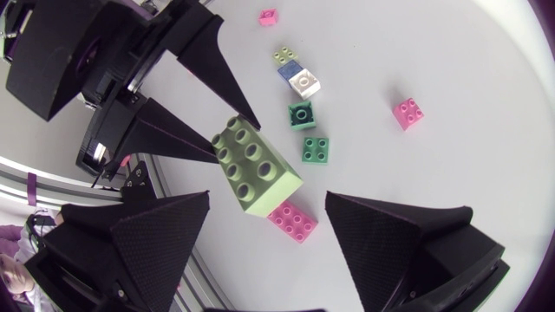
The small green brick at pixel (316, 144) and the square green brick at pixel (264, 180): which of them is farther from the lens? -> the small green brick
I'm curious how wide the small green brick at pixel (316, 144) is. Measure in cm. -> approx. 3.1 cm
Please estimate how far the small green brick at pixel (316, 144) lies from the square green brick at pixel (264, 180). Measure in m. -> approx. 0.152 m
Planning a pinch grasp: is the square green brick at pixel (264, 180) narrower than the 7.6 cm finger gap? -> yes
